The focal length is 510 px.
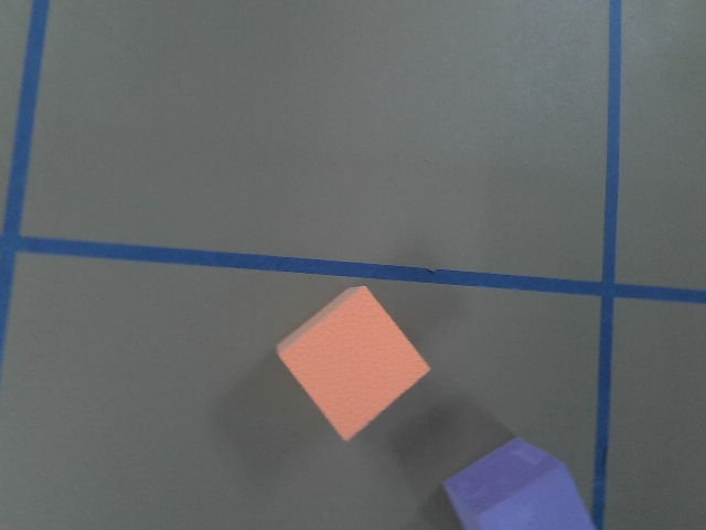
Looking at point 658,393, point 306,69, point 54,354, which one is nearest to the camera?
point 54,354

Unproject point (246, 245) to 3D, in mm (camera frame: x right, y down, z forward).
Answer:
(-69, -14, 334)

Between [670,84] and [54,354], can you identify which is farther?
[670,84]

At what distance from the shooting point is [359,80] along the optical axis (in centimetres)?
35.2

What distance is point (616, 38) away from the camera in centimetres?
38.6

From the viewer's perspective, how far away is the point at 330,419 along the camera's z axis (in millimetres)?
273

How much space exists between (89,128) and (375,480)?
29.2 centimetres

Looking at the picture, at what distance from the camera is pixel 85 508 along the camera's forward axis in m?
0.311

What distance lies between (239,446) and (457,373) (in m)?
0.152

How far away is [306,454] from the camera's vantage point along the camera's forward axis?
0.333m

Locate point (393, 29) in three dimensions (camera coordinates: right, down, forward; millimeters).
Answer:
(28, -166, 358)

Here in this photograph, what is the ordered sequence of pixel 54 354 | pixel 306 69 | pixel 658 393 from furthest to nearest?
pixel 658 393 → pixel 306 69 → pixel 54 354

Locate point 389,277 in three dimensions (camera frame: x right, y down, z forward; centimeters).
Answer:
(2.5, 0.7, 34.8)

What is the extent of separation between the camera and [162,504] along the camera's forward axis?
0.318 m

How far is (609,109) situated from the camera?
0.382 meters

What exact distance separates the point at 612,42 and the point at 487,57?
10.3cm

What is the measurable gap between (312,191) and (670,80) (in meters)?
0.290

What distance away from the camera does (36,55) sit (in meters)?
0.320

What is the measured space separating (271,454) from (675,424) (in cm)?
29.4

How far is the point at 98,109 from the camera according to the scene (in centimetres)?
32.4

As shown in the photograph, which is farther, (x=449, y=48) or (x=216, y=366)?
(x=449, y=48)

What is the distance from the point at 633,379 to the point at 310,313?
0.241 metres

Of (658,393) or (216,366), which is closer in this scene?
(216,366)
